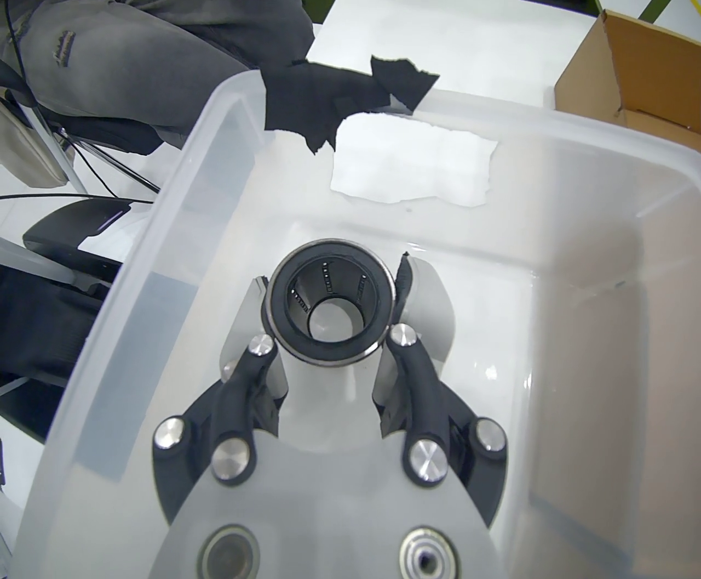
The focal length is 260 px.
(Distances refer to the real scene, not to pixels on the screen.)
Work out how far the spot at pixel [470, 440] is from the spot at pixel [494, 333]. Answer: 11.3 cm
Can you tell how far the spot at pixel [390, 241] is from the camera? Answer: 18.3 cm
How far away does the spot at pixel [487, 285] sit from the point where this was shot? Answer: 17.0 cm
